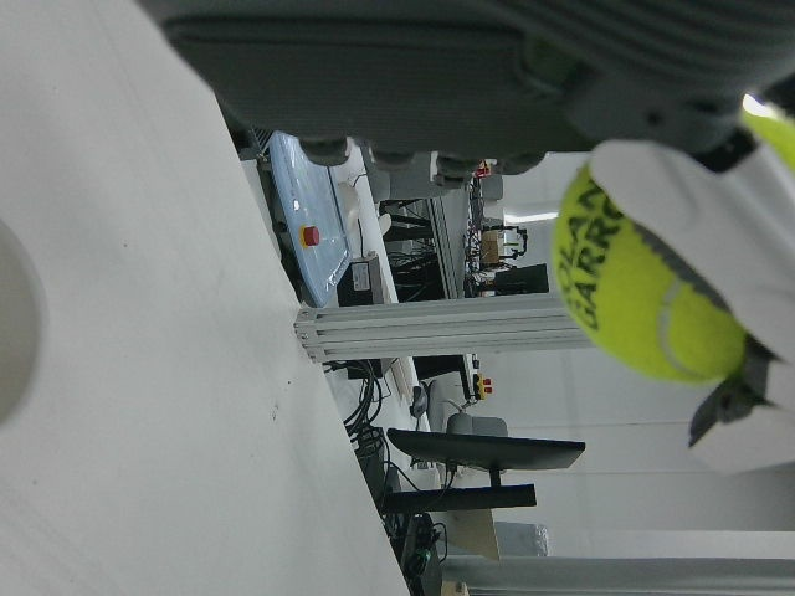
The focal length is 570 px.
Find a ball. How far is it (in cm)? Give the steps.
Location: (639, 309)
Endpoints: (556, 220), (713, 381)
Size in pixels = √((713 − 556)² + (381 − 220)²) = 225 px
Real size ≈ 7.6 cm
Depth = focal length × real size ÷ size in pixels = 570 × 7.6 ÷ 225 = 19.3 cm
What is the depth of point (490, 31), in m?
0.078
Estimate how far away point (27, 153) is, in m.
0.344
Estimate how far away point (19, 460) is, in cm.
32.2
